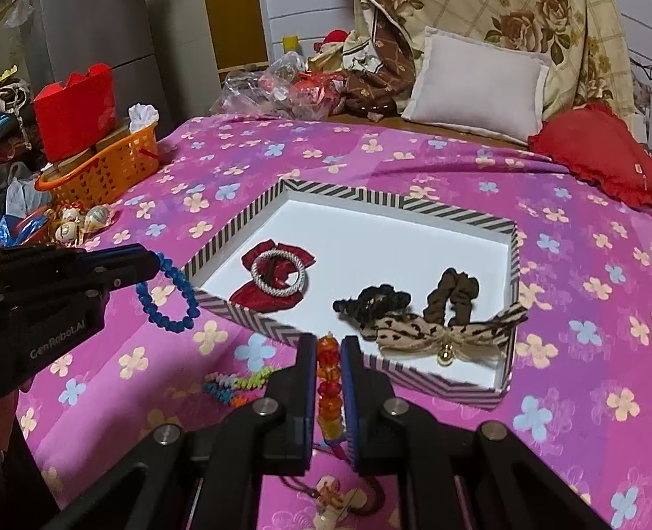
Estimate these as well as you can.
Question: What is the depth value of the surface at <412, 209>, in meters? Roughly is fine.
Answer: 0.38 meters

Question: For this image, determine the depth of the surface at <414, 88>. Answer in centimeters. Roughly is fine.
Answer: 81 centimeters

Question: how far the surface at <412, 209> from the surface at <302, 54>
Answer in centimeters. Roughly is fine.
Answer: 107 centimeters

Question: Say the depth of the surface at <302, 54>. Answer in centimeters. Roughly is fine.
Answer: 108 centimeters

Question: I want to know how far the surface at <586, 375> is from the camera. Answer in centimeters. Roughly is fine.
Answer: 20 centimeters

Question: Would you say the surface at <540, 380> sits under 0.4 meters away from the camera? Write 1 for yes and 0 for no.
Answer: 1

